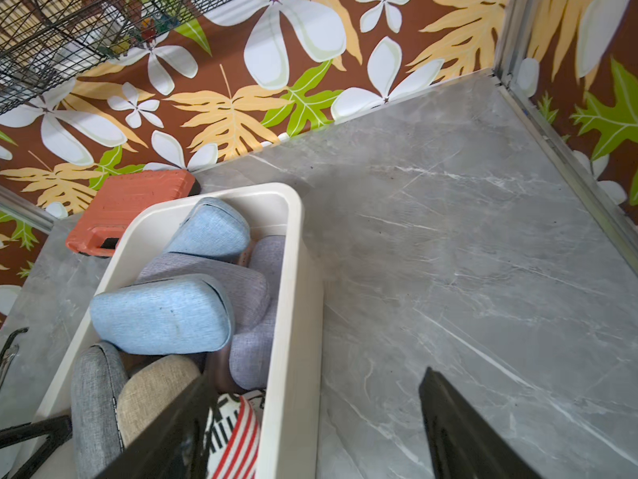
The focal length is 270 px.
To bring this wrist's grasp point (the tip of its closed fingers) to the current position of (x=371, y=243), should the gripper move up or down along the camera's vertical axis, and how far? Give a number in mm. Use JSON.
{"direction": "up", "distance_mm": 45}

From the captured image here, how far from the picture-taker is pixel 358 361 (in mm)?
342

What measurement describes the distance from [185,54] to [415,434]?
0.637m

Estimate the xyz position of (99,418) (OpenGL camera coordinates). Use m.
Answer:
(-0.182, -0.138, -0.215)

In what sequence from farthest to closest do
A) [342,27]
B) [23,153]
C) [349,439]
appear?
1. [23,153]
2. [342,27]
3. [349,439]

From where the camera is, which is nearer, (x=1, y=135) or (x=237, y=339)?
(x=237, y=339)

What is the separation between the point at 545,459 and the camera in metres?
0.258

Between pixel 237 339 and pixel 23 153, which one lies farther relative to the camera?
pixel 23 153

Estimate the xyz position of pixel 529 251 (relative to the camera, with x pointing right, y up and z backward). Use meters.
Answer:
(0.262, -0.014, -0.346)

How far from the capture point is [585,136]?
0.413 m

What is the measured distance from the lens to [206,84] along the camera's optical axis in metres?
0.515

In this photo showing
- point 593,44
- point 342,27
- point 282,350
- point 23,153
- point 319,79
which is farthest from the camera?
point 23,153

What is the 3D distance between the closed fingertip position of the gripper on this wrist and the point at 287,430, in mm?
139

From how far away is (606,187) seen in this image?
39.9 centimetres

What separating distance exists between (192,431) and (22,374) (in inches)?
27.43

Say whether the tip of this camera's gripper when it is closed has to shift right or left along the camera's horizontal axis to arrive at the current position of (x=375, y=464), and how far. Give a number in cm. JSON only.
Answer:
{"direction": "right", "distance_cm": 6.3}

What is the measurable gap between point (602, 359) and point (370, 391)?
0.233 meters

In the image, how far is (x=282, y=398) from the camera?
0.196 meters

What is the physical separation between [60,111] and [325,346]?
67.7 cm

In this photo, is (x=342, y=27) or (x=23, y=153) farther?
(x=23, y=153)

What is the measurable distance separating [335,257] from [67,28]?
21.46 inches

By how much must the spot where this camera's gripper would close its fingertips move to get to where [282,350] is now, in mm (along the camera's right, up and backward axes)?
(-26, -31, -115)

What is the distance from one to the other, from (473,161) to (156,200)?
58.4cm

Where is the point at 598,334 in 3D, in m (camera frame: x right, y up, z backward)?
(0.289, -0.092, -0.290)

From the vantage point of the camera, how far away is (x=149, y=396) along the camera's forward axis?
0.704 ft

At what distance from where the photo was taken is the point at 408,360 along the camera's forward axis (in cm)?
32.6

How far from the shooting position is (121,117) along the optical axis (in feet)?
1.806
